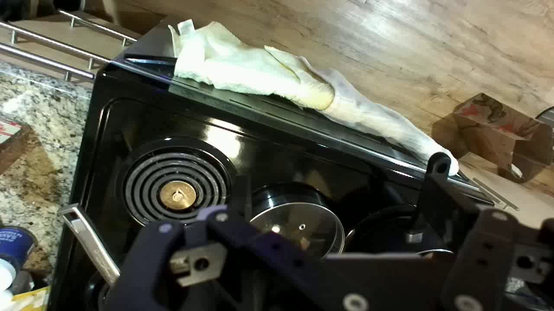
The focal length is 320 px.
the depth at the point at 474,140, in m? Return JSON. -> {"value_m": 1.686}
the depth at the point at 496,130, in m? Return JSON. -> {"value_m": 1.506}
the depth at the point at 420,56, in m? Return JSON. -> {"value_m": 1.504}
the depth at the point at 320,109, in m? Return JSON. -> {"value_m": 0.569}
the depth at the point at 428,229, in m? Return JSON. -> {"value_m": 0.538}
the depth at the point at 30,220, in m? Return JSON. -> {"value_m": 0.529}
